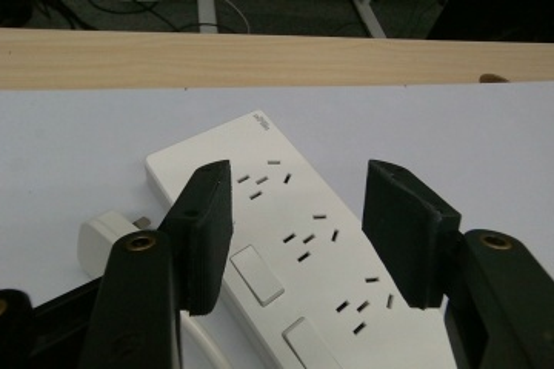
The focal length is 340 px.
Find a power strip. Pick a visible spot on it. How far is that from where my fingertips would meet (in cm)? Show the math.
Where the fingertips would meet: pixel (306, 190), depth ≈ 11.2 cm
Power strip: pixel (311, 297), depth ≈ 16.7 cm
Forward = object depth - fingertip depth = 16.7 - 11.2 = 5.5 cm
Right of the fingertips ≈ 0.7 cm
Down from the fingertips ≈ 5.4 cm
Distance = sqrt(forward^2 + right^2 + down^2) = sqrt(5.5^2 + 0.7^2 + 5.4^2) = 7.7 cm
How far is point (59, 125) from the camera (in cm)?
22.2
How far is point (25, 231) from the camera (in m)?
0.18
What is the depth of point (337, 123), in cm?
26.9
